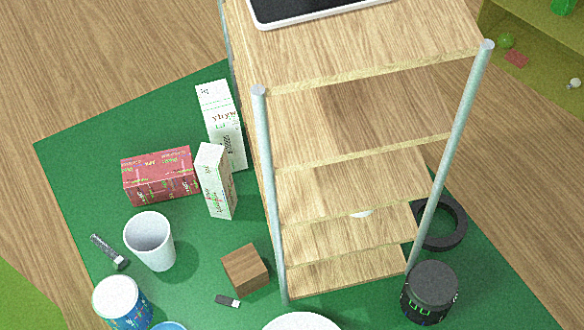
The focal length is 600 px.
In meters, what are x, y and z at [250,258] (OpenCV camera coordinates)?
(-0.072, 0.161, 1.033)

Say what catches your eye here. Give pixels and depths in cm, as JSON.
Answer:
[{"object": "box", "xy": [216, 179], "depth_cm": 101.6}, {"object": "cube", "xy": [245, 271], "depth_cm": 102.1}, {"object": "can", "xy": [122, 305], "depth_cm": 94.5}, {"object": "bolt", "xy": [109, 252], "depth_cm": 109.4}]

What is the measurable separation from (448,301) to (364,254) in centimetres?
19.2

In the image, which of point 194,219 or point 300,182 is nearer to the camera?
point 300,182

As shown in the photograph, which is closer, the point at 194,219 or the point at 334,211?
the point at 334,211

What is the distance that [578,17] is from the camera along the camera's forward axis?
2.04m

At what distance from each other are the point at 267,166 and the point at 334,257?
326 millimetres

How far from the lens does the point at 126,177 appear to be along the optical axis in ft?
3.65

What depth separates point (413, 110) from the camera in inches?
28.11

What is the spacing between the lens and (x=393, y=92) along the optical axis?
73.0 cm

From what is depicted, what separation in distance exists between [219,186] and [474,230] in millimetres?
481

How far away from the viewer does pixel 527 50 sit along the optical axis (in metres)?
2.31

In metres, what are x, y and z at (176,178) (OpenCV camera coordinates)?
(-0.214, 0.026, 1.116)

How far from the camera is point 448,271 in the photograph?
3.155 feet

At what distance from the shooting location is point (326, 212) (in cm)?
80.6

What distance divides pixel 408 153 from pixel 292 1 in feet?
1.09

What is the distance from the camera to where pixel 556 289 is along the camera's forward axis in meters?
1.80
